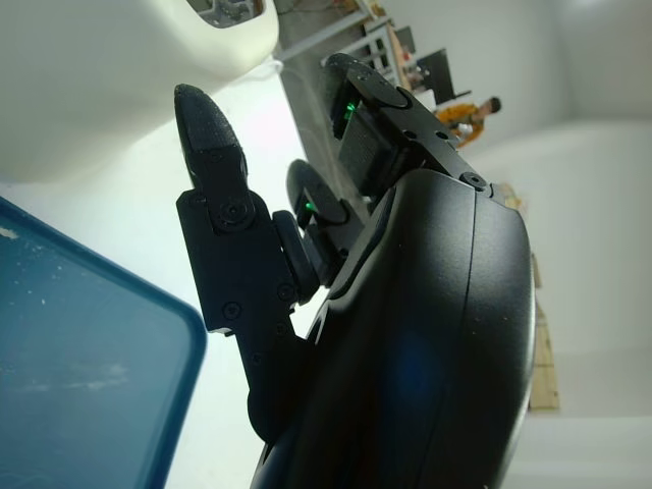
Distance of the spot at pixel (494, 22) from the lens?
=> about 3509 mm
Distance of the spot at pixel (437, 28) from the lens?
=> about 3786 mm
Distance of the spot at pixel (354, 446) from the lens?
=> about 53 mm
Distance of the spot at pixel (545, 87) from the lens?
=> about 3316 mm
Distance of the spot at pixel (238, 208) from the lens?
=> about 81 mm
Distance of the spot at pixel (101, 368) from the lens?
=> about 218 mm
